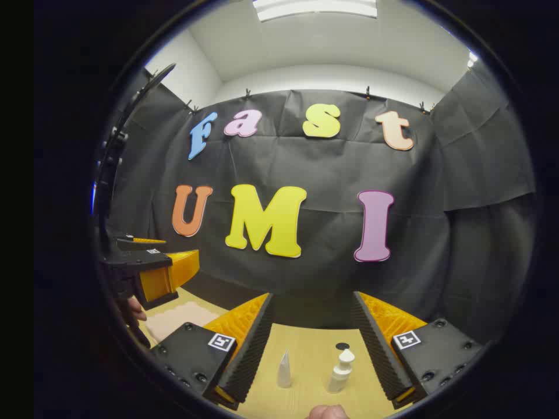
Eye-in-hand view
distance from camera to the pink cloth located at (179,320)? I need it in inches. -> Close to 24.2 inches.
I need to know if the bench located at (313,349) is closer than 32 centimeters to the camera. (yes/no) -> no
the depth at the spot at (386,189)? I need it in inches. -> 27.8 inches.
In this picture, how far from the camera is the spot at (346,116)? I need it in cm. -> Close to 83.3 centimeters.
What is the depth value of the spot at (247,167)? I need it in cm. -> 89.5 centimeters, roughly.
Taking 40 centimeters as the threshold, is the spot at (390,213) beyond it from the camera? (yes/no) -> yes
